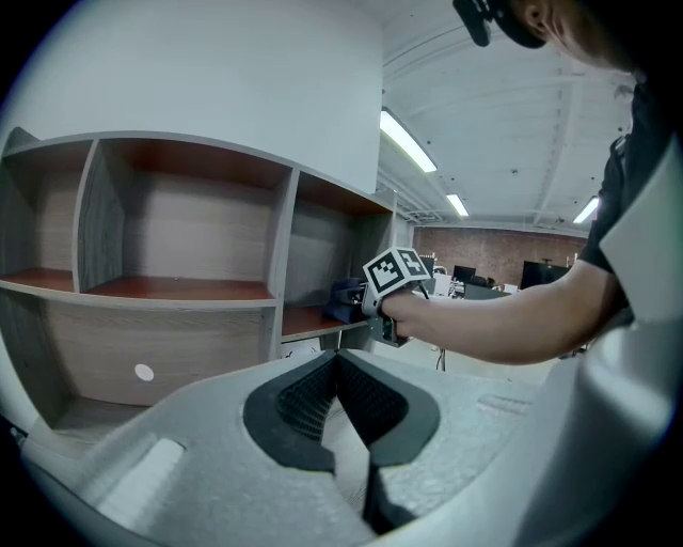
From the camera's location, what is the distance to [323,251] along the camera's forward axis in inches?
17.10

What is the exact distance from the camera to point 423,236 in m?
5.36

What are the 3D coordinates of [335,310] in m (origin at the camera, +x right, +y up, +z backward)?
(-0.010, -0.090, -0.359)

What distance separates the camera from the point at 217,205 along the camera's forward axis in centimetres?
26.0

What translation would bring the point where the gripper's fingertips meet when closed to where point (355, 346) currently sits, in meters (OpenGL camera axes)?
(0.039, -0.173, -0.343)

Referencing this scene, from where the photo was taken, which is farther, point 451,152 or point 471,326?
point 451,152

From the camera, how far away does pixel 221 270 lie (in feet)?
0.93

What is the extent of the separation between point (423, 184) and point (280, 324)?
3.95 metres

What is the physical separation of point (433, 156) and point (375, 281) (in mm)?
3030

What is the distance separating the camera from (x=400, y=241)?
5.11 m

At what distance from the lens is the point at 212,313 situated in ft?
0.93

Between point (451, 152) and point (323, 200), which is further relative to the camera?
point (451, 152)

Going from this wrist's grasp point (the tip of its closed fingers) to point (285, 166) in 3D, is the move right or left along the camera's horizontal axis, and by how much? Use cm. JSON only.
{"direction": "left", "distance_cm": 9.1}

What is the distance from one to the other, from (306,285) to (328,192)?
0.23 metres

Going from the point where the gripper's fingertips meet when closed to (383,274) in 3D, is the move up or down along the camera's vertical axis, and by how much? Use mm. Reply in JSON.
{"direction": "up", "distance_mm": 48}

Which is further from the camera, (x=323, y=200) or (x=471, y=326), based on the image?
(x=323, y=200)

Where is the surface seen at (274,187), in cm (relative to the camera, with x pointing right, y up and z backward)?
(-13.4, 17.1, -29.7)

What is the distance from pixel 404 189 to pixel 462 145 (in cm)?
170.8

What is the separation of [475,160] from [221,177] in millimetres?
3304

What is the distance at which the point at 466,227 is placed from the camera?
422.0cm

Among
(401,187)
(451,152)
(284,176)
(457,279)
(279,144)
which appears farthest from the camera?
(457,279)

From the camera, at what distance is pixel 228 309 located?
11.90 inches

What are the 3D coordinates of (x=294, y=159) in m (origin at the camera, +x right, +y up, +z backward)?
(-0.113, 0.273, -0.343)

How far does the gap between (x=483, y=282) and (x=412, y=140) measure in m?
2.89

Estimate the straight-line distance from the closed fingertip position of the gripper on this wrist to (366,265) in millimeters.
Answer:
186

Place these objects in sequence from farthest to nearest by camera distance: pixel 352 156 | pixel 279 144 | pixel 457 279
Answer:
1. pixel 457 279
2. pixel 352 156
3. pixel 279 144

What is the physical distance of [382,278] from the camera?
0.26 metres
